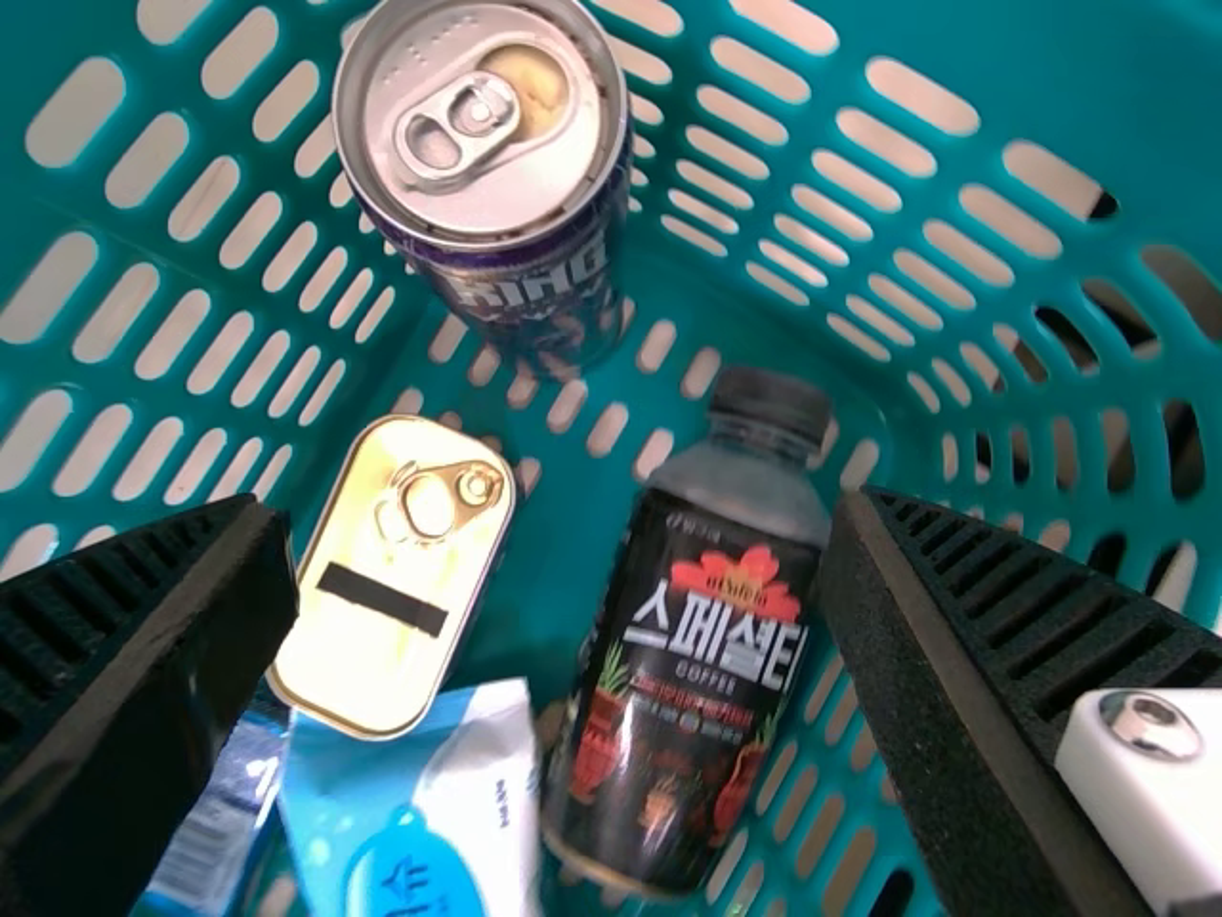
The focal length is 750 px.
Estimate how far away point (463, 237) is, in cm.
13.7
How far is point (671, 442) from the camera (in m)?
0.286
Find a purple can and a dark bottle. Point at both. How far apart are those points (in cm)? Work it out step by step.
Purple can: pixel (526, 289), depth ≈ 15.5 cm
Dark bottle: pixel (688, 669), depth ≈ 21.6 cm
Gap across the image ≈ 10.5 cm
Depth gap = 21.6 − 15.5 = 6.1 cm
Total distance = √(gap across the image² + depth gap²) = √(10.5² + 6.1²) = 12.1 cm
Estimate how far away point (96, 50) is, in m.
0.129
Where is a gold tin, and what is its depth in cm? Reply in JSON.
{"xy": [392, 574], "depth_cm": 23.8}
